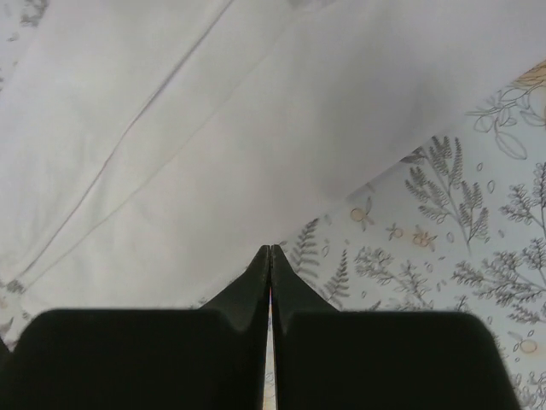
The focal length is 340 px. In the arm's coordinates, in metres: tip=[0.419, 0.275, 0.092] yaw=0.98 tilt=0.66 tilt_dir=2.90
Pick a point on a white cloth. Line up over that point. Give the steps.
White cloth: pixel (359, 80)
Where the gripper would land: (303, 208)
Offset right in the image ≈ 0.031 m
Offset up in the image ≈ 0.079 m
Image right, in the arm's axes = (cos(yaw), sin(yaw)) = (cos(0.98), sin(0.98)) = (0.557, 0.830)
Image up, in the arm's axes = (-sin(yaw), cos(yaw)) = (-0.830, 0.557)
Move = offset right × image right + offset up × image up = 0.031 × (0.557, 0.830) + 0.079 × (-0.830, 0.557) = (-0.048, 0.070) m
Target = tip + move = (0.419, 0.275) + (-0.048, 0.070) = (0.371, 0.345) m
Length of the move = √((-0.048)² + 0.070²) = 0.085 m
Lined up before the move (within 0.02 m)? 0.085 ≥ 0.02, so no
